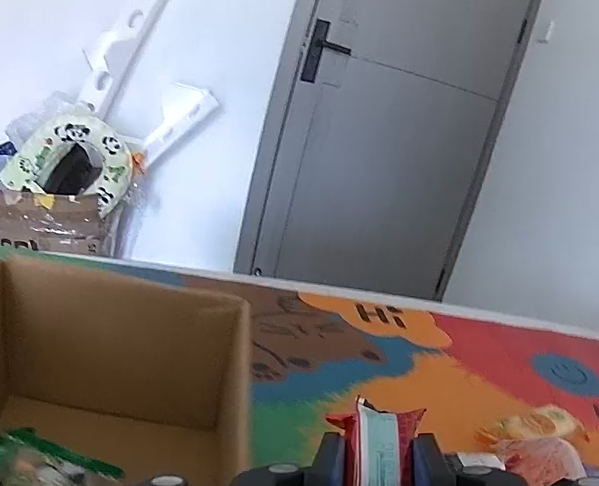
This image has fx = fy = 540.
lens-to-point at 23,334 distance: 1.0 feet.
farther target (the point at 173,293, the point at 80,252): The point at 80,252.
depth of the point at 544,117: 5.4 feet.
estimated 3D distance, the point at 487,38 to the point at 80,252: 5.3 feet.
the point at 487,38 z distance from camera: 6.0 feet.
